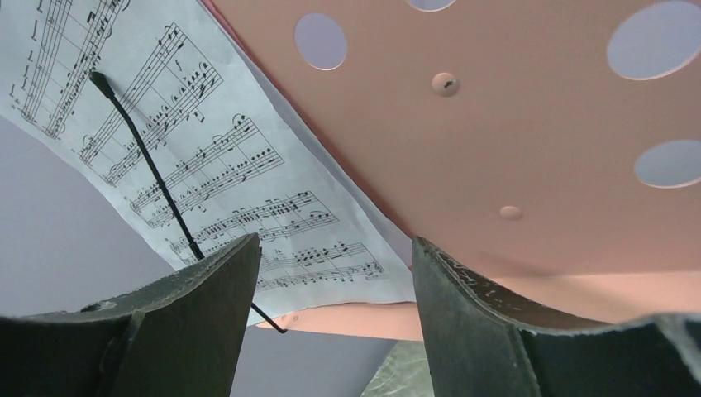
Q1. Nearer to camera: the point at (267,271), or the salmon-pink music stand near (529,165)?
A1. the salmon-pink music stand near (529,165)

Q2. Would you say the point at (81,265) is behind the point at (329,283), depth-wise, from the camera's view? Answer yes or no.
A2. yes

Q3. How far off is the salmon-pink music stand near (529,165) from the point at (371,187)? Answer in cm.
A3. about 6.5 cm

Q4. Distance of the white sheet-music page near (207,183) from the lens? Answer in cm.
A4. about 20.0 cm

